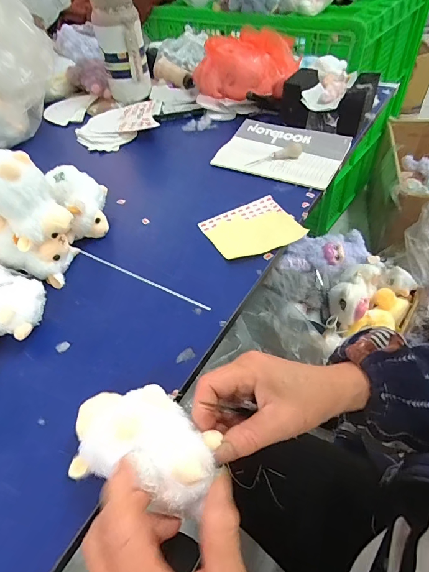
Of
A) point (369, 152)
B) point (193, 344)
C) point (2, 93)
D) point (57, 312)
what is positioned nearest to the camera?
point (193, 344)

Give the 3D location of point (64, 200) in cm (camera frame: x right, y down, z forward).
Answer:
(-20.1, -11.4, 47.0)

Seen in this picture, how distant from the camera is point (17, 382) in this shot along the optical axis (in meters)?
0.347

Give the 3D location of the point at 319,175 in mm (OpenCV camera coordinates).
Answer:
(162, -171, 544)

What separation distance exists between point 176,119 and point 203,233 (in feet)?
1.169

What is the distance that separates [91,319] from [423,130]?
53.00 inches

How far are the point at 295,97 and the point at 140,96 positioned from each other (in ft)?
1.145

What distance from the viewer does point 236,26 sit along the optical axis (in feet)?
2.911

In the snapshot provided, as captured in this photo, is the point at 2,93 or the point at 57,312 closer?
the point at 57,312

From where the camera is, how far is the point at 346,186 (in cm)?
123.3

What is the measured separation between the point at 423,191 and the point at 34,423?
1254 mm

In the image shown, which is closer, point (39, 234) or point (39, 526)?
point (39, 526)

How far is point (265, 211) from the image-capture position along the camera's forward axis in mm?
508

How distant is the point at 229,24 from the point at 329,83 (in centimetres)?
39.4

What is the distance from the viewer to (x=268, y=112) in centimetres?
70.7

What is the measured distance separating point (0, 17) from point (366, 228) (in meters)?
1.158

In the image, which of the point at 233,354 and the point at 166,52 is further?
the point at 166,52

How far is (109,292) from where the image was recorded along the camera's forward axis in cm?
42.7

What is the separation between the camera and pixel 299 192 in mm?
537

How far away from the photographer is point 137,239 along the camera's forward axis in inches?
19.07

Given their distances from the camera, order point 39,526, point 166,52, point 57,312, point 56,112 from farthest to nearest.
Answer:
point 166,52
point 56,112
point 57,312
point 39,526

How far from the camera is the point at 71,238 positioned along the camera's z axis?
0.476 m

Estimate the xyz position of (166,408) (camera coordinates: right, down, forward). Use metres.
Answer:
(-0.034, 0.089, 0.254)
